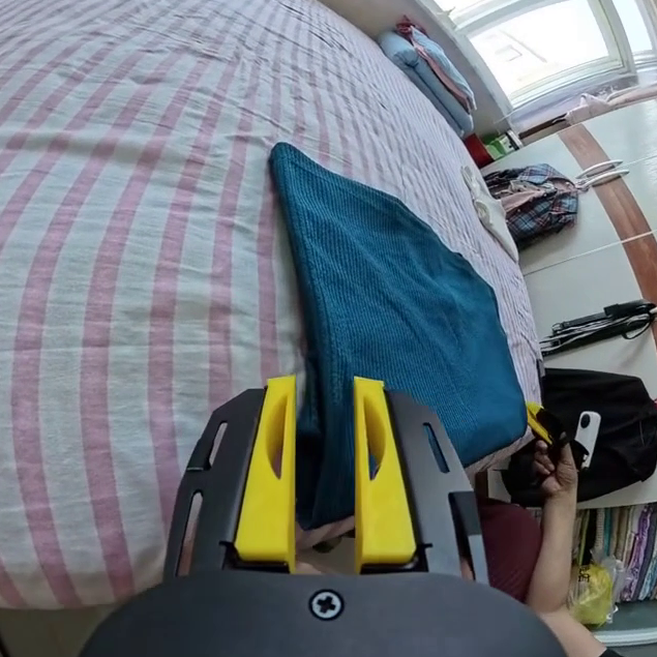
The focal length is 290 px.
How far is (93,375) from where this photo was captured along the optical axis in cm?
16.1

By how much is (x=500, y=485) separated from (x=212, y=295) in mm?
2808

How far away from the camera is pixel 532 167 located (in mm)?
2137

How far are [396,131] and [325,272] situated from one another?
31.01 inches

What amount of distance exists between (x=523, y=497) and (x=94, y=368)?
2.628 meters

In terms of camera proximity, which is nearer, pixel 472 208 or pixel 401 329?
pixel 401 329

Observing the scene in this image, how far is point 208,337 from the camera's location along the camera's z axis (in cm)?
23.6

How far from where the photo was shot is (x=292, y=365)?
0.943 feet

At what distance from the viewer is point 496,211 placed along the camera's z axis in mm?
1446

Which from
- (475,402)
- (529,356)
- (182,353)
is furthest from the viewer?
(529,356)

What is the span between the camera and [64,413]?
0.140m

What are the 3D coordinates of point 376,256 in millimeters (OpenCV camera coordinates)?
(74, -114, 451)

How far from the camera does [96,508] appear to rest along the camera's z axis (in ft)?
0.438

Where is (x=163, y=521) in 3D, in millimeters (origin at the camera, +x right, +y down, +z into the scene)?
(-123, 139, 161)

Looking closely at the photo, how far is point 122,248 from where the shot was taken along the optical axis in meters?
0.204

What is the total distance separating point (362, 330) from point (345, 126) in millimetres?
506

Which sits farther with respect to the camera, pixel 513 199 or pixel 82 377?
pixel 513 199

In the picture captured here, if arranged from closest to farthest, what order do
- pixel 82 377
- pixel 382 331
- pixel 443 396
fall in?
pixel 82 377 < pixel 382 331 < pixel 443 396

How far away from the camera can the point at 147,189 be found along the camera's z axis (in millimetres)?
243

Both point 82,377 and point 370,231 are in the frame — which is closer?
point 82,377

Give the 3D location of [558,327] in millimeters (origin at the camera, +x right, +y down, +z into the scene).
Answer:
(1881, -82, 1978)

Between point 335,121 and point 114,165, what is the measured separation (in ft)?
1.601

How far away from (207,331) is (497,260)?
1.297 metres
